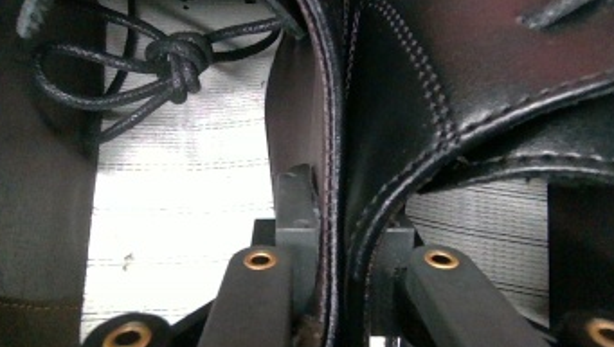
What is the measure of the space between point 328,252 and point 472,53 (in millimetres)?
44

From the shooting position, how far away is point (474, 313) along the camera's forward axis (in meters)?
0.06

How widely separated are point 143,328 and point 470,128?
5.8 cm

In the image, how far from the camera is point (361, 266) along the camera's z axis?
7.1cm

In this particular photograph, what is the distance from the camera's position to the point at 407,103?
0.07 metres

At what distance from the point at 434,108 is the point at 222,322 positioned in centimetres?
4.8

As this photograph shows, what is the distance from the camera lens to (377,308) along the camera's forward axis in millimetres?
77

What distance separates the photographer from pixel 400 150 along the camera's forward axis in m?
0.07

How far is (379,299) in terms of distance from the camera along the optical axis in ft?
0.25

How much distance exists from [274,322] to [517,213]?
0.18m

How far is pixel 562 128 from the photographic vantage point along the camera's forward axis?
0.204 ft

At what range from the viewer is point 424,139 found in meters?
0.07

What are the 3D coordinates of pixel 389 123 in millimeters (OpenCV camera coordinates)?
(15, -9, 72)

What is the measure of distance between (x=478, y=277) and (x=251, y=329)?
0.131 ft

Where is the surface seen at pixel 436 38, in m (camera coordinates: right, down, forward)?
(0.024, -0.025, 0.072)

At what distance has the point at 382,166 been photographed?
2.75 inches

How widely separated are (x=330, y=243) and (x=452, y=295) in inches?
0.92

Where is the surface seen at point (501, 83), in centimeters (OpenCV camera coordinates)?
(3.1, -1.4, 6.3)
